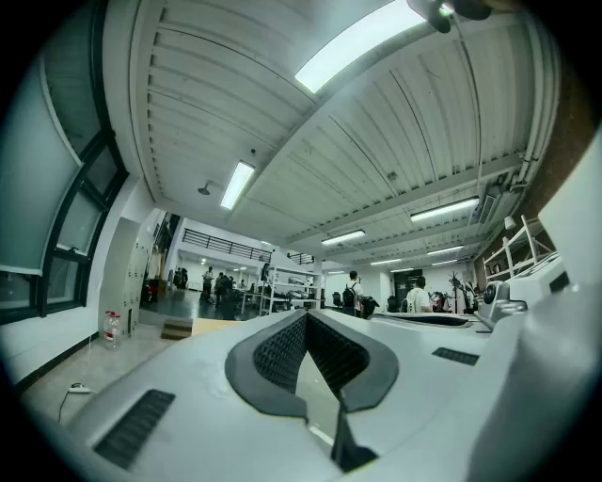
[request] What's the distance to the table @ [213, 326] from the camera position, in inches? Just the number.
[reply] 50.0
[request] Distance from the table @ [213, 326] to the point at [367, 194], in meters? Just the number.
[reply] 2.823
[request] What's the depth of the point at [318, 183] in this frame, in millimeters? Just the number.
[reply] 2069
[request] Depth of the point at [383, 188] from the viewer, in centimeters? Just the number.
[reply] 199.6
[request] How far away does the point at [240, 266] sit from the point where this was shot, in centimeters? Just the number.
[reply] 595.9
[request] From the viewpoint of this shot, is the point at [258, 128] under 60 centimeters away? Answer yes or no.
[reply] no
